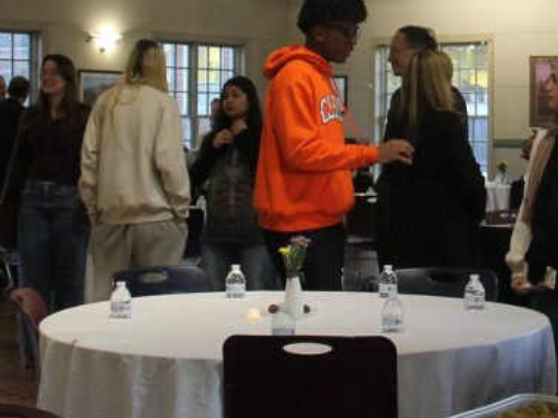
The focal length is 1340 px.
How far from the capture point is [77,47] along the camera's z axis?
13159mm

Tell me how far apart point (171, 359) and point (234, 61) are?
11.5 meters

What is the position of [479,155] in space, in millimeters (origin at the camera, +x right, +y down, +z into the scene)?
(2054, -549, 13628)

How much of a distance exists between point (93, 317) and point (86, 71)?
934cm

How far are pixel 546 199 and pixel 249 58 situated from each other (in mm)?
10705

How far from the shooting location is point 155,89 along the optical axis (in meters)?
6.03

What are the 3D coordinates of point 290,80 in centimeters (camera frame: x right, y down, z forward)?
(4, -46, 476)

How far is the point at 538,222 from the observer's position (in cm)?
442

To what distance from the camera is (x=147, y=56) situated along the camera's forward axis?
6.07 metres

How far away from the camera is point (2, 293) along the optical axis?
10.6 m

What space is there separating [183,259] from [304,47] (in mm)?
2585

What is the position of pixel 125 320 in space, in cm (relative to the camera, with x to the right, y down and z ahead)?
(-45, 33, 412)

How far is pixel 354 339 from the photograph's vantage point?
10.8 feet

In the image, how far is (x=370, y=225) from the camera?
8.64 meters

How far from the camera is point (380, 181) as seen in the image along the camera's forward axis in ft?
17.9

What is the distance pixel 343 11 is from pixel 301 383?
6.19ft

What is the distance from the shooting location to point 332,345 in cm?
329
